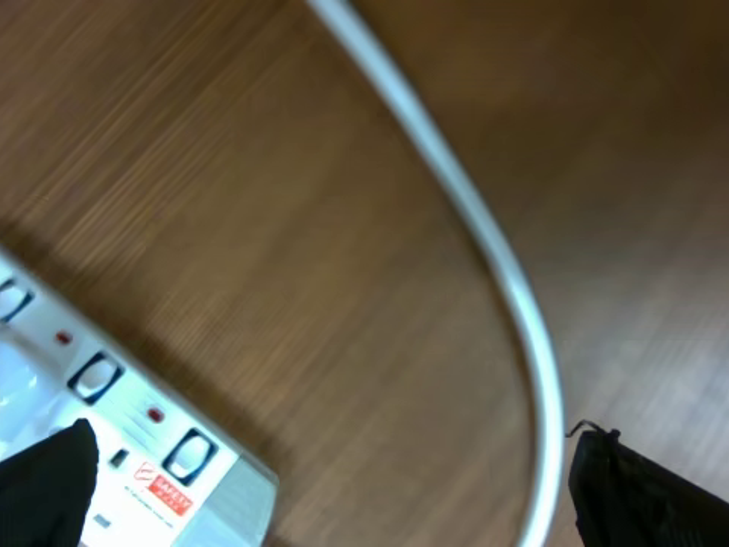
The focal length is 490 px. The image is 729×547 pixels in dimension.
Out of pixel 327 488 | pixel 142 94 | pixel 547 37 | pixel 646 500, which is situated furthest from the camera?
pixel 547 37

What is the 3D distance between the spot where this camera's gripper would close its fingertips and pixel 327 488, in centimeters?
15.0

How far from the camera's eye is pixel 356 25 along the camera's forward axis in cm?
26.5

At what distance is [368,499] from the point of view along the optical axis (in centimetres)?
23.0

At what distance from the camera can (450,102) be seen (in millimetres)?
265

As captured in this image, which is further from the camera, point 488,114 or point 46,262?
point 488,114

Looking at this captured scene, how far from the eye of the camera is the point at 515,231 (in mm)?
257

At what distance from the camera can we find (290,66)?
0.860 feet

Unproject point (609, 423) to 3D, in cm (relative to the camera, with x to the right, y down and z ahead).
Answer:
(11.9, 7.3, 24.6)

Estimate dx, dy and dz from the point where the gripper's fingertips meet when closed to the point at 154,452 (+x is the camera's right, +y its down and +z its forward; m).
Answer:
(-0.083, 0.041, 0.107)

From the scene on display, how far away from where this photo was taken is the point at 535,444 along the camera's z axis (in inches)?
9.50

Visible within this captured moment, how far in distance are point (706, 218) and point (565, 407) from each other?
127mm

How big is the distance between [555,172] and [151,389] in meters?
0.227

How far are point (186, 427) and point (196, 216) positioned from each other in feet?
0.336

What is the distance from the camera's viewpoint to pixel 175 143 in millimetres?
250

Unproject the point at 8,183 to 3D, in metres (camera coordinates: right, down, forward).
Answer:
(-0.181, -0.046, 0.238)

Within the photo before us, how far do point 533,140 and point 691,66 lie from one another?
0.338 ft

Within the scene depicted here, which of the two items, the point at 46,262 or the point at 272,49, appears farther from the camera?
the point at 272,49

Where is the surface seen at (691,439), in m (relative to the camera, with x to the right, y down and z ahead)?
(0.159, 0.081, 0.249)

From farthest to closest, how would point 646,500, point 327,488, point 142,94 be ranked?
1. point 142,94
2. point 327,488
3. point 646,500

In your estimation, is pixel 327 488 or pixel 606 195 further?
pixel 606 195

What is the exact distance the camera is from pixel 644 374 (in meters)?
0.251

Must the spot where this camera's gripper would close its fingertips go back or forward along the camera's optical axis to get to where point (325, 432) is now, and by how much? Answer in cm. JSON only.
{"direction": "forward", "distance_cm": 13.9}

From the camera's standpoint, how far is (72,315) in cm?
21.6

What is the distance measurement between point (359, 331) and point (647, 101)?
7.95 inches

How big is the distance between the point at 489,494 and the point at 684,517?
18.2 cm

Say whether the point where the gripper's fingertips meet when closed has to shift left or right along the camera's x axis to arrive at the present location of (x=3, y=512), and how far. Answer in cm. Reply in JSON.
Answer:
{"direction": "left", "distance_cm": 4.5}
